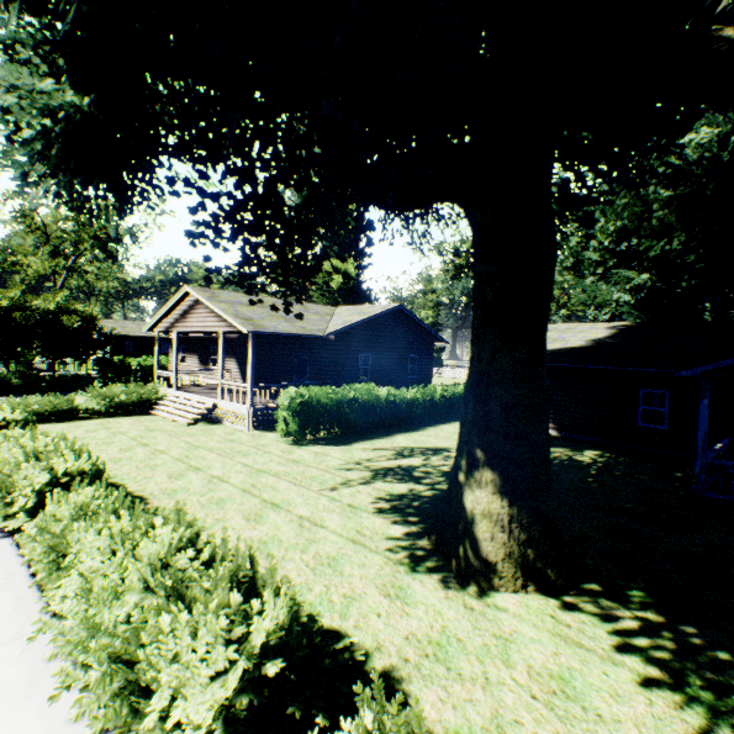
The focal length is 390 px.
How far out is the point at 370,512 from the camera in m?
9.59

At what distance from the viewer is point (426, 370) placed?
28381mm

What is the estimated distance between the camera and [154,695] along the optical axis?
12.2ft

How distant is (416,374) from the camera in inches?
1081

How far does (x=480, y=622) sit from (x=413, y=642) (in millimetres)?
1114

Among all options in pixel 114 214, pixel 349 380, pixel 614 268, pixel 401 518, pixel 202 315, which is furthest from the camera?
pixel 114 214

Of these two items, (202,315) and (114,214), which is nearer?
(202,315)

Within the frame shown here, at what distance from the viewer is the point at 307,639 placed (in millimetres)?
4433

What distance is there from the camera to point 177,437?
16.4 m

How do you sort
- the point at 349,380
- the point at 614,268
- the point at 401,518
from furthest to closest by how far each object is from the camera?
the point at 614,268, the point at 349,380, the point at 401,518

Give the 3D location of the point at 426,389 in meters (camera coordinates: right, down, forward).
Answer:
(3.41, 1.27, 22.54)

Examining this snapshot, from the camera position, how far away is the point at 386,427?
19.4 meters

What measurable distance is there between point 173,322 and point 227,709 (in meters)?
22.3

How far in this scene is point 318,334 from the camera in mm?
19664

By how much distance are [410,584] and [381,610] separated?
0.85 m

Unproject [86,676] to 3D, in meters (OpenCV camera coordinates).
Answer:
(-2.95, 3.27, 4.30)

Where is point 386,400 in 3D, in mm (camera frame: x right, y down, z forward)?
(985, 1625, 19294)

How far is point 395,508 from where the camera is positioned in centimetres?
984

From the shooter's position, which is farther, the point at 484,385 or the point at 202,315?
the point at 202,315

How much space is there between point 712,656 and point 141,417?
72.2ft

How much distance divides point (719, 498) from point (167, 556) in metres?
13.6

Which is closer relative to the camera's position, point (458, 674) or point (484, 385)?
point (458, 674)

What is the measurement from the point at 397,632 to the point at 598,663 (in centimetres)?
262
